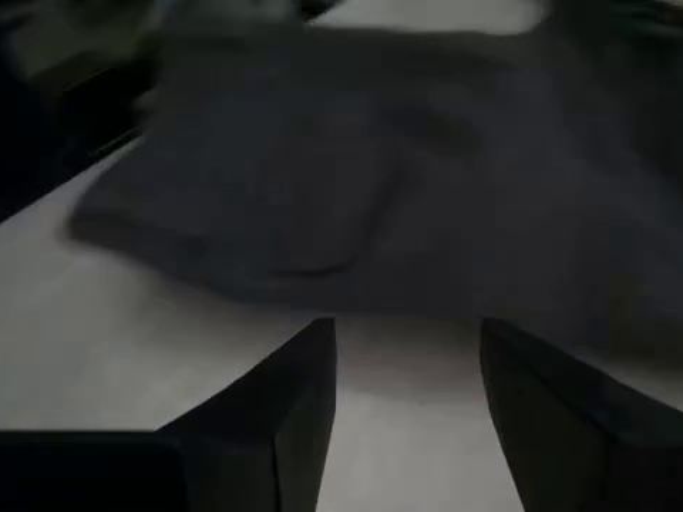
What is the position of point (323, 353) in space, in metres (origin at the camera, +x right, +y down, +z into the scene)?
(-0.003, 0.019, 0.091)

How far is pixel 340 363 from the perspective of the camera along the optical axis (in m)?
0.220

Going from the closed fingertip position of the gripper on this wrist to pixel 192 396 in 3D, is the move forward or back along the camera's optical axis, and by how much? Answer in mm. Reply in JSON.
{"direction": "forward", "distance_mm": 94}

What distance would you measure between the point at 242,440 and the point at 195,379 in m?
0.163

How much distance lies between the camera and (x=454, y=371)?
0.730 feet

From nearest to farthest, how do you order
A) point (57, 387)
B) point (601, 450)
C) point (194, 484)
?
point (194, 484) → point (601, 450) → point (57, 387)

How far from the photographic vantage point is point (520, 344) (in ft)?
0.286

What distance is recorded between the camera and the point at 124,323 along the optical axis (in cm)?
22.0

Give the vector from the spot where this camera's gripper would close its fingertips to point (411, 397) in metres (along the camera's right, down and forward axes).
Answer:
(0.018, 0.047, 0.105)

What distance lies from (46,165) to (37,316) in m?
0.101

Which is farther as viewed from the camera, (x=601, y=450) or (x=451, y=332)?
(x=451, y=332)

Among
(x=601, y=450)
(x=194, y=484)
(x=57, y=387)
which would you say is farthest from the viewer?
(x=57, y=387)

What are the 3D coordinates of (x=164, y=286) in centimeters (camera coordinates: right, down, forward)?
(-8.8, 1.5, 23.4)

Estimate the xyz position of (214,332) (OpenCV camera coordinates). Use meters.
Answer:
(-0.060, 0.036, 0.222)

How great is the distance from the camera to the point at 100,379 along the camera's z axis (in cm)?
20.3

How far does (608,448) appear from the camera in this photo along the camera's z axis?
0.191 feet

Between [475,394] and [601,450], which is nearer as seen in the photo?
[601,450]

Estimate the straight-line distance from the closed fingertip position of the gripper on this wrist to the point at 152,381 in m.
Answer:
0.142

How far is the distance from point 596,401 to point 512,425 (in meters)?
0.024

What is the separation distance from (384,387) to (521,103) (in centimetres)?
21.0

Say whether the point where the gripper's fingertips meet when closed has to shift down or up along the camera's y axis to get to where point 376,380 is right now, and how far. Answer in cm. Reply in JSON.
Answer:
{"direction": "down", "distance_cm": 3.9}

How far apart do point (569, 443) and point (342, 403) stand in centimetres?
15.0

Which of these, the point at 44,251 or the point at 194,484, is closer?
the point at 194,484

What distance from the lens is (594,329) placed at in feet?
0.699

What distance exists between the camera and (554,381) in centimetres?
7.2

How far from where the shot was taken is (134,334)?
0.713 ft
